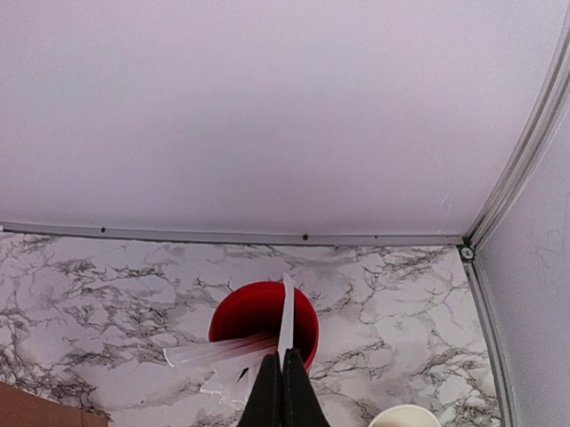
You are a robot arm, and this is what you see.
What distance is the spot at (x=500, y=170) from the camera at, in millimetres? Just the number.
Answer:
422
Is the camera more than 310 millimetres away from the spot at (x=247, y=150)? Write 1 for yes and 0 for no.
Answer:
1
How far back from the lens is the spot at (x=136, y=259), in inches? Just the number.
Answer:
19.9
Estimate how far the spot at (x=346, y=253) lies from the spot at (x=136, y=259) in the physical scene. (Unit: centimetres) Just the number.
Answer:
36.8
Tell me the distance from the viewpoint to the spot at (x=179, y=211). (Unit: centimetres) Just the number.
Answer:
52.7
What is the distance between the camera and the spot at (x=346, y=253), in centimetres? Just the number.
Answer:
51.2
